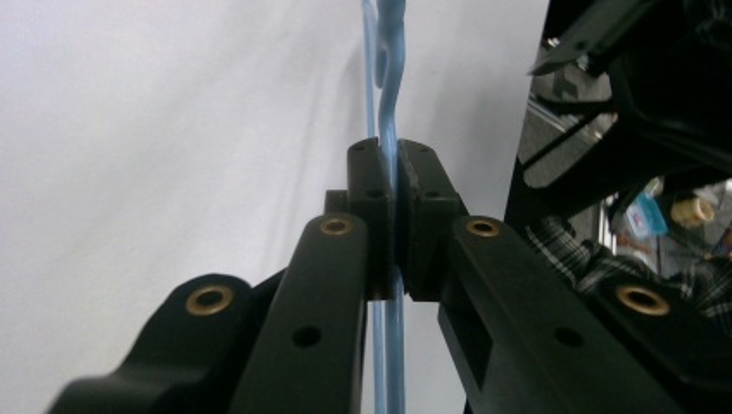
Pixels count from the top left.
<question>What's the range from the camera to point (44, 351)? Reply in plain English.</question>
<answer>Point (44, 351) sits about 6.9 inches away.</answer>
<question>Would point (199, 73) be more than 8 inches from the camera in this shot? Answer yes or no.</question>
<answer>yes</answer>
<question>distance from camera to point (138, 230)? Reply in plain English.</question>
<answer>Depth: 8.2 inches.</answer>
